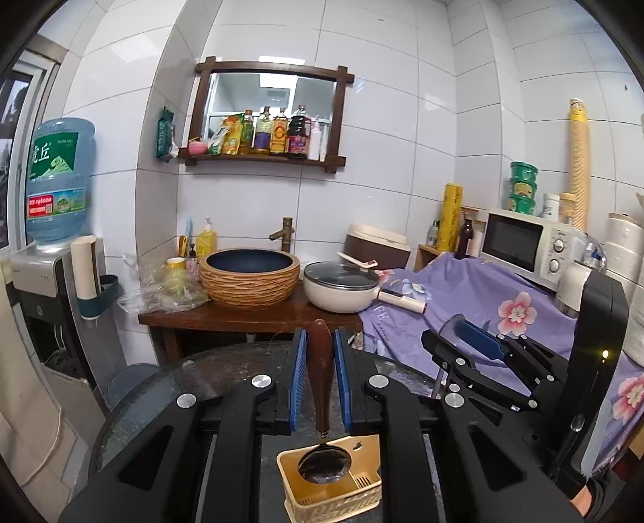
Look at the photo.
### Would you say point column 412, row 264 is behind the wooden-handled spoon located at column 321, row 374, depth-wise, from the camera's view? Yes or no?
Yes.

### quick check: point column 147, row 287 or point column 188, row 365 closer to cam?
point column 188, row 365

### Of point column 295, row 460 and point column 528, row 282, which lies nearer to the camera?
Closer: point column 295, row 460

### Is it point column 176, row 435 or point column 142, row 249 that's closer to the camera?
Pretty sure it's point column 176, row 435.

